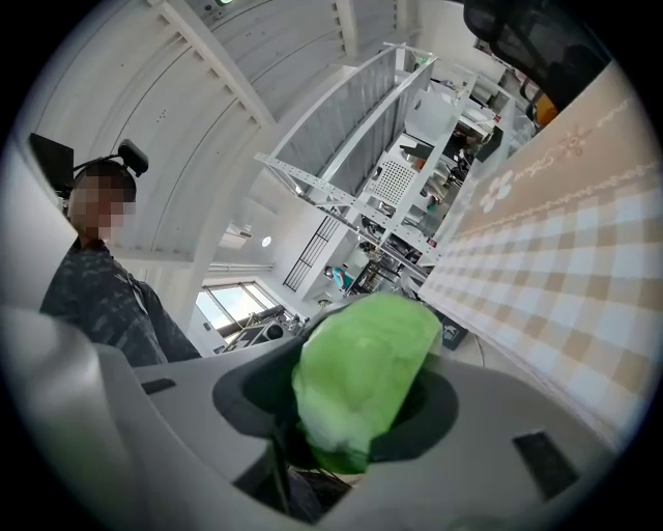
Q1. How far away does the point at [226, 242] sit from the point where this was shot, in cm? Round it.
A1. Approximately 482 cm

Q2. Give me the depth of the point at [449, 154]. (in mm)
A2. Approximately 2736 mm

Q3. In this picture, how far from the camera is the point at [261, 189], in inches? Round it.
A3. Approximately 213 in

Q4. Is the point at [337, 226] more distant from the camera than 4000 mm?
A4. Yes

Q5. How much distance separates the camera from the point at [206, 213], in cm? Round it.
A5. Approximately 153 cm

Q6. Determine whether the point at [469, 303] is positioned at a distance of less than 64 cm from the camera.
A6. Yes

